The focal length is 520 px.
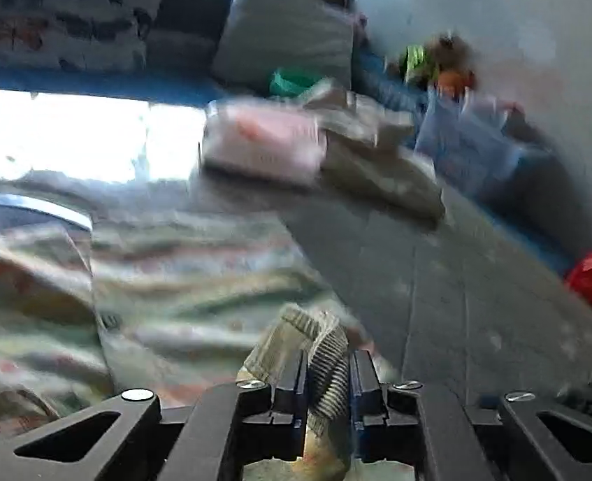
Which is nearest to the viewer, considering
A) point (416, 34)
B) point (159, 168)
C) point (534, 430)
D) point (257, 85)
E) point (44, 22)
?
point (534, 430)

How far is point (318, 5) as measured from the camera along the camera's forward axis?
2076 mm

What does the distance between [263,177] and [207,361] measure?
27.2 centimetres

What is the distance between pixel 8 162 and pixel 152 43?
157.8 cm

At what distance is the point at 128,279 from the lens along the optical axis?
338mm

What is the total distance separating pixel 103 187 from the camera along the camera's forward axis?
1.399 ft

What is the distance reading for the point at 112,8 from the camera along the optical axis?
160.8cm

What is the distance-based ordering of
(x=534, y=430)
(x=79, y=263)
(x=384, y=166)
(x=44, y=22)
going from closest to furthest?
1. (x=534, y=430)
2. (x=79, y=263)
3. (x=384, y=166)
4. (x=44, y=22)

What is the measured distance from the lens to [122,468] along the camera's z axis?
0.073m

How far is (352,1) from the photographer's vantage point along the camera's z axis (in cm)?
251.3

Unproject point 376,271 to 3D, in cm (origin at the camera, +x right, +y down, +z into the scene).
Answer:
(7.2, 2.8, 46.2)

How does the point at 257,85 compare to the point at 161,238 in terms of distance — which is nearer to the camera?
the point at 161,238

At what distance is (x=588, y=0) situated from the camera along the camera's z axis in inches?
59.89

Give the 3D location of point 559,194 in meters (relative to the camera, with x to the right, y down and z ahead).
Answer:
(0.934, -0.165, 1.677)

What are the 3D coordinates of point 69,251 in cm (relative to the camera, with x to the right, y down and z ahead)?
(-15.8, 0.8, 33.9)

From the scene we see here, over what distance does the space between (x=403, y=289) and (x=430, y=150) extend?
143.3 cm

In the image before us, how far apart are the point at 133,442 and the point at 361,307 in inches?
13.31

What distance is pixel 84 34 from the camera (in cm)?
157.6

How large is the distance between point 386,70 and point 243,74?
62.7cm

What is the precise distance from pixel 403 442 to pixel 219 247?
0.318m

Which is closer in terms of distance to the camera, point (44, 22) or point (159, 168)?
point (159, 168)

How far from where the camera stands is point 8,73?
1.396 metres

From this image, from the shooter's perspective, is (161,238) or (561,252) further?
(561,252)
